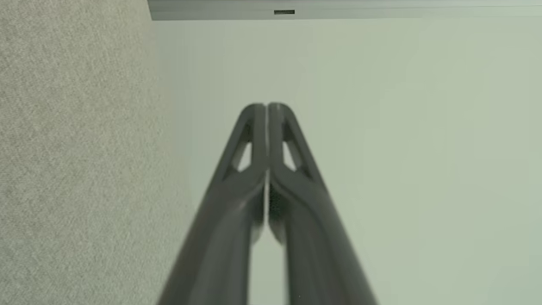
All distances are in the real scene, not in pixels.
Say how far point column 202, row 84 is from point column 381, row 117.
357 mm
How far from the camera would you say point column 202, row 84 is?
793 mm
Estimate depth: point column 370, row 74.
764 mm
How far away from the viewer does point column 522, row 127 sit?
836 mm
